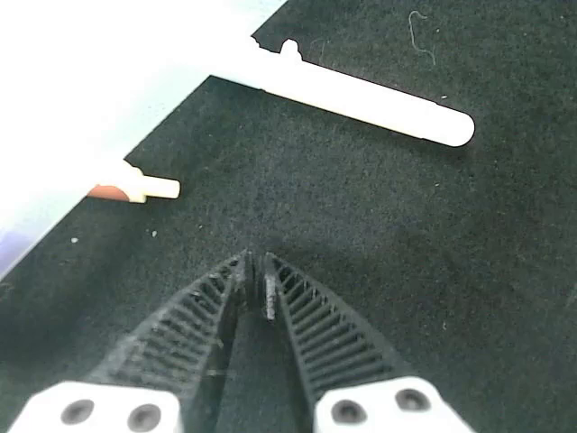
Question: The spot at pixel (77, 373) is how far from the spot at pixel (313, 170)? Measure in inches.
Answer: 3.9 in

Question: what's the gap in depth from the spot at pixel (141, 370) to the spot at pixel (554, 320)
Measure in inches.
Answer: 2.3 in

Question: From the camera, how far is the spot at pixel (313, 170)? Measure in inches.
Answer: 5.5 in

Question: Measured from the camera, is the spot at pixel (516, 299) farther than the spot at pixel (317, 354)? Return a boolean.
Answer: true

Question: Checking: how far is the spot at pixel (77, 373) from my camera right now? Measure in inches.
Answer: 5.0 in

